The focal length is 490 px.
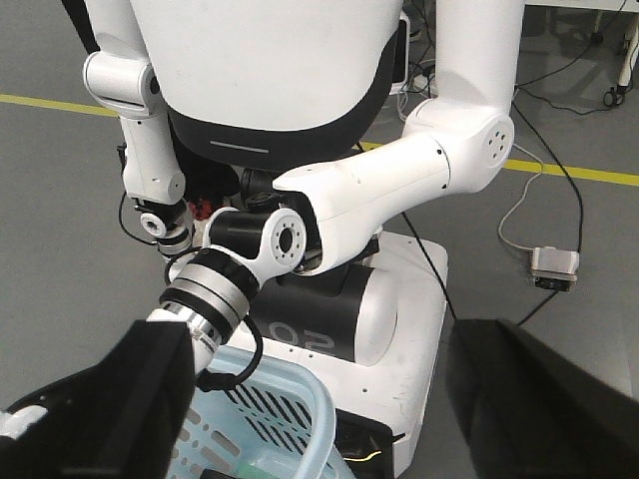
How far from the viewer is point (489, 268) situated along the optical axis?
4.853ft

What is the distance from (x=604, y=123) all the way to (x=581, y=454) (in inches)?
85.91

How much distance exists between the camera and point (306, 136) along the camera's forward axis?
0.533 m

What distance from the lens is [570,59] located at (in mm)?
2304

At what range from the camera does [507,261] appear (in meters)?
1.489

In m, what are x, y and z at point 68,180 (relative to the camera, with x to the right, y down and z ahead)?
(-0.983, -0.172, 1.950)

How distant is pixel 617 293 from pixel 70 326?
5.086 ft

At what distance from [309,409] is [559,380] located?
1.239ft

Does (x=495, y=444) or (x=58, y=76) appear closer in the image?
(x=495, y=444)

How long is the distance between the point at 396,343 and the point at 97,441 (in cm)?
90.9

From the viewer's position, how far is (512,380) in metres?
0.097

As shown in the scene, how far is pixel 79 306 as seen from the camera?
1486mm

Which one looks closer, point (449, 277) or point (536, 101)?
point (449, 277)

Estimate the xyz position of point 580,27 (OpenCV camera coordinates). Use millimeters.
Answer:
(1332, -1003, 2528)

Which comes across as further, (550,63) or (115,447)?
(550,63)

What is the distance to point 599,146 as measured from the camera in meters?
1.835

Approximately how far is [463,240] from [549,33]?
155.9 cm

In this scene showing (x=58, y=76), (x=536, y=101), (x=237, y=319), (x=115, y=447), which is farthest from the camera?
(x=58, y=76)

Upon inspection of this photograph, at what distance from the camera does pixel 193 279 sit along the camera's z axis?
357 millimetres

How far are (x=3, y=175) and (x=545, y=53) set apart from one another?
2.463 m

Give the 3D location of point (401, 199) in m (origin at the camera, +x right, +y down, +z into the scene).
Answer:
(0.079, -0.024, 0.470)

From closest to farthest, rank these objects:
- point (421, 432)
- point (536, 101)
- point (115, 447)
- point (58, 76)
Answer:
point (115, 447) → point (421, 432) → point (536, 101) → point (58, 76)

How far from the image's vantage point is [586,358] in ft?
4.099
